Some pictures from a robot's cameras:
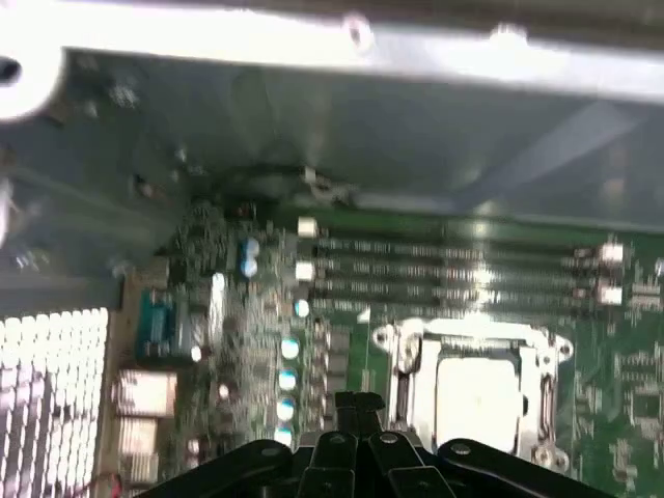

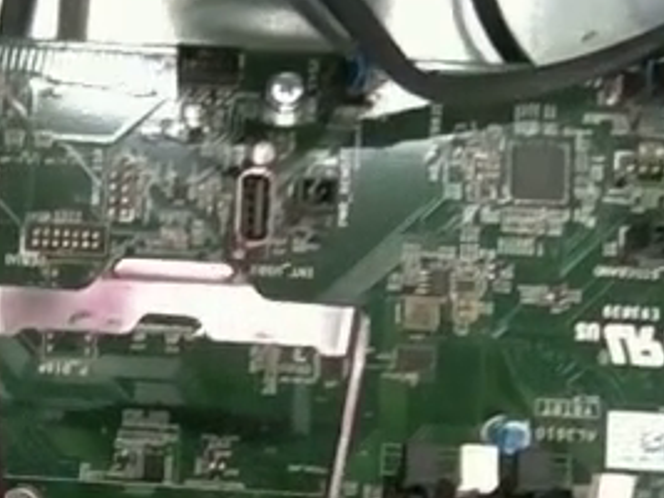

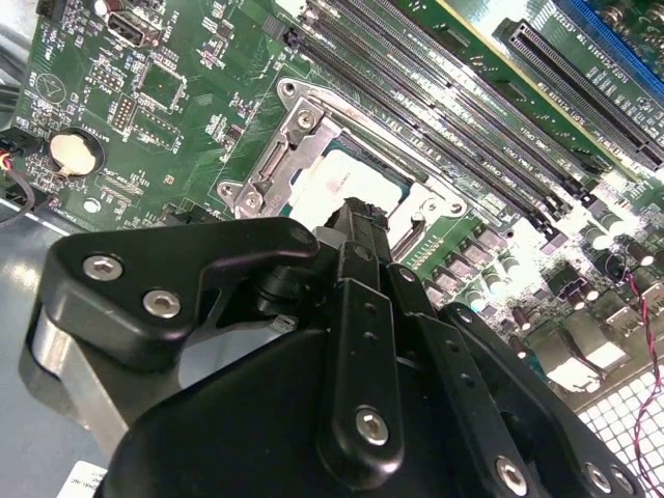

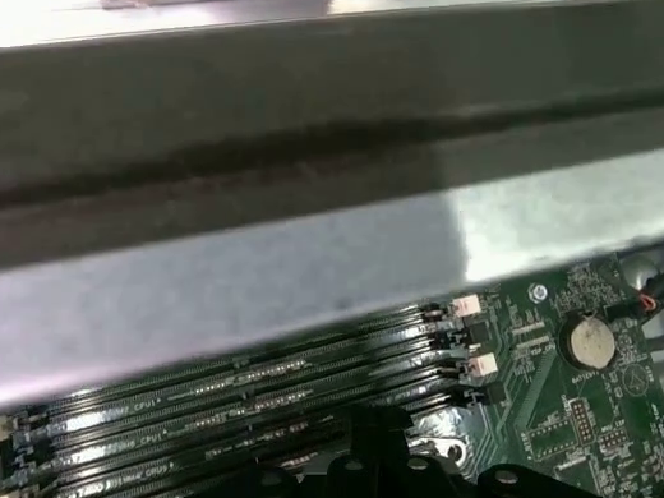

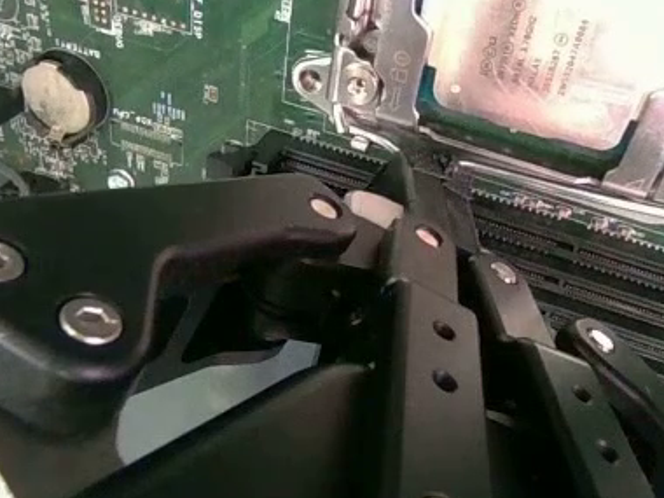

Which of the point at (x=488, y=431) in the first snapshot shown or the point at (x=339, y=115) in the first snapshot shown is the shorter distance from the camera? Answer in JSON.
{"estimate": "point at (x=339, y=115) in the first snapshot shown"}
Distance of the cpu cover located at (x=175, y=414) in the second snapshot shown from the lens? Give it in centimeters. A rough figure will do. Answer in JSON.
{"estimate_cm": 19}
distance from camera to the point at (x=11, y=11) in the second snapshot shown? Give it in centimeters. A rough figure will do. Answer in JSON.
{"estimate_cm": 21}
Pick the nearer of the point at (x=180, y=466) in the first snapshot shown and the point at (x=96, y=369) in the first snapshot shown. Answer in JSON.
{"estimate": "point at (x=96, y=369) in the first snapshot shown"}
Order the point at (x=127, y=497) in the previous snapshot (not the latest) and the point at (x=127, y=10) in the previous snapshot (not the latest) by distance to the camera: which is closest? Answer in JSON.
{"estimate": "point at (x=127, y=497) in the previous snapshot (not the latest)"}
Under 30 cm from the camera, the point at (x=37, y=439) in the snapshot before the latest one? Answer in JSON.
{"estimate": true}
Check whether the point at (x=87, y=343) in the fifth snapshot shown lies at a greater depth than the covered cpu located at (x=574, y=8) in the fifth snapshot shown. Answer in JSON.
{"estimate": false}
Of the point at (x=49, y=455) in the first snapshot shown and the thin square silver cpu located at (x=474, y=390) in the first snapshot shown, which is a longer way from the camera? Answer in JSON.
{"estimate": "thin square silver cpu located at (x=474, y=390) in the first snapshot shown"}
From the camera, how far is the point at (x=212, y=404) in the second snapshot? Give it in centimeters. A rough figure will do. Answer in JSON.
{"estimate_cm": 19}
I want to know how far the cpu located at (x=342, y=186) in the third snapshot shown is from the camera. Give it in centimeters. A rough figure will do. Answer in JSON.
{"estimate_cm": 18}
